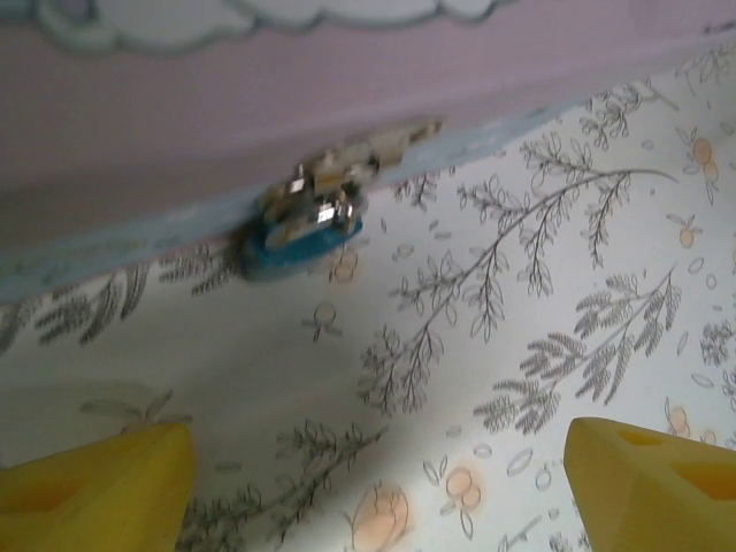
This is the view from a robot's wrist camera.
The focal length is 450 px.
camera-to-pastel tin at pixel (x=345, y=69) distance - 0.05 m
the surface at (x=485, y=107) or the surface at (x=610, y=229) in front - the surface at (x=485, y=107)
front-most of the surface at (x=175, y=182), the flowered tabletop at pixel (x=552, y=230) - the surface at (x=175, y=182)
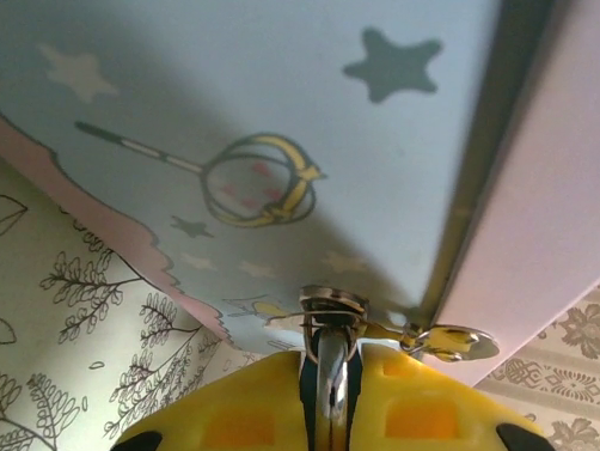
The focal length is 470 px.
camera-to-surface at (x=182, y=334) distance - 0.14 m
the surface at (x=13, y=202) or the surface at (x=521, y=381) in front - the surface at (x=13, y=202)
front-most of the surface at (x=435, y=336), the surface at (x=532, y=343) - the surface at (x=435, y=336)
